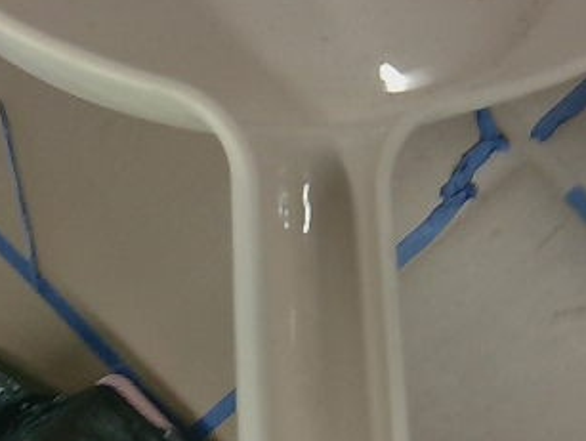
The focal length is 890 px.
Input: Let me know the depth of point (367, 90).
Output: 9.4 inches
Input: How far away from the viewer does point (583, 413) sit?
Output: 17.6 inches
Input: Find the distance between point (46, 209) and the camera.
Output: 18.8 inches
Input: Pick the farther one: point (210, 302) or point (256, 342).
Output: Point (210, 302)
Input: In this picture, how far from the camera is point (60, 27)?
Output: 8.7 inches
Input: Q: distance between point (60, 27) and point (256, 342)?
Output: 4.4 inches
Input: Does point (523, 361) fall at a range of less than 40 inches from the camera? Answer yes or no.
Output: Yes
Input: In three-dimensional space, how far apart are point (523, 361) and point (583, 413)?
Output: 1.6 inches
